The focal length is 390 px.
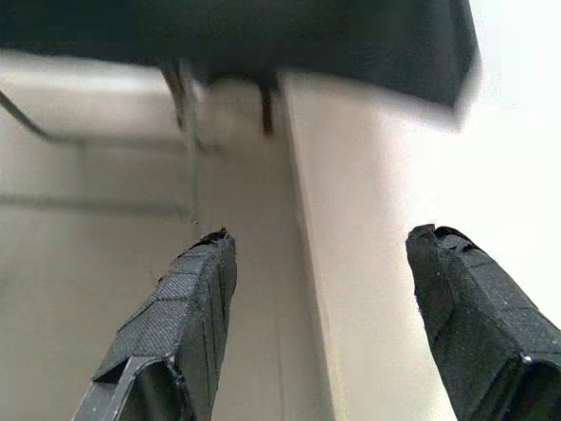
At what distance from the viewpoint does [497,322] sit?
0.063 metres

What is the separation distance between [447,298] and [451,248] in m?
0.011

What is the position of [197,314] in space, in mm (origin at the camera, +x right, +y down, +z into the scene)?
(-16, 20, 74)

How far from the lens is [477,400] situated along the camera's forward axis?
7.0 cm

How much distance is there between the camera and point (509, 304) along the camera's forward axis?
6.6 cm

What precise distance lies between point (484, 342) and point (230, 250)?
2.32 inches

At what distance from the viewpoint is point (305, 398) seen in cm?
79.9

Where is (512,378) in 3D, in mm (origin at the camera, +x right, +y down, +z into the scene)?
(37, 27, 61)

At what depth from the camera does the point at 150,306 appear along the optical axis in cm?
6.4

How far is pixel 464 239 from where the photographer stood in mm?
86

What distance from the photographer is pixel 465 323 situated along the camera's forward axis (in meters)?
0.072

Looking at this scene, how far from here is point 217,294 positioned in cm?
8.4

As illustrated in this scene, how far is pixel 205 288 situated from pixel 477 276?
5.3 cm

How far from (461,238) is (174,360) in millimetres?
66

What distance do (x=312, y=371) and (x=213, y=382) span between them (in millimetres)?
803

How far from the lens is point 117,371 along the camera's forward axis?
5.8 cm

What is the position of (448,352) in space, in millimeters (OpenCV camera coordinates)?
(35, 29, 79)

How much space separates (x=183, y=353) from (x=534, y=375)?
56 mm
